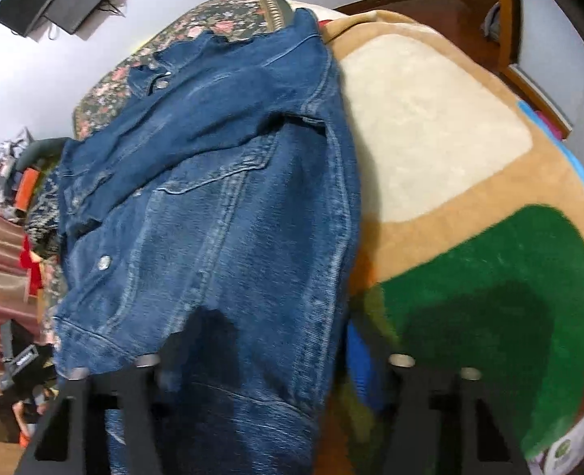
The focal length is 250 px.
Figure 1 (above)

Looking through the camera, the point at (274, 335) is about 4 inches away.
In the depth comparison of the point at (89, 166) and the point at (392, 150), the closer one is the point at (392, 150).
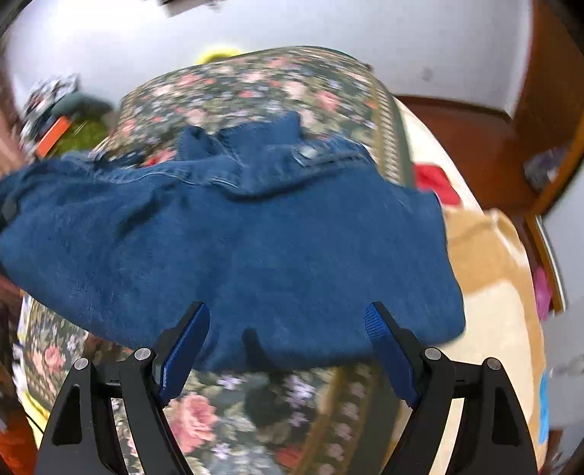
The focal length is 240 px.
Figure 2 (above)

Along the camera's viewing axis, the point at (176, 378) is 3 inches out.
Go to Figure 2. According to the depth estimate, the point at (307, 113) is 16 inches from the camera.
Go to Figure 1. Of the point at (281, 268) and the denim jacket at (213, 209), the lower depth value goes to the point at (281, 268).
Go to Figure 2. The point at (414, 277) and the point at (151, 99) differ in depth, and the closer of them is the point at (414, 277).
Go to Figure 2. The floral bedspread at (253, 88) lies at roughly 17 inches from the camera.
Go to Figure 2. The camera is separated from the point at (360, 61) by 41 inches.
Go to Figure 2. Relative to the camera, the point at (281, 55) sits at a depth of 19 inches.
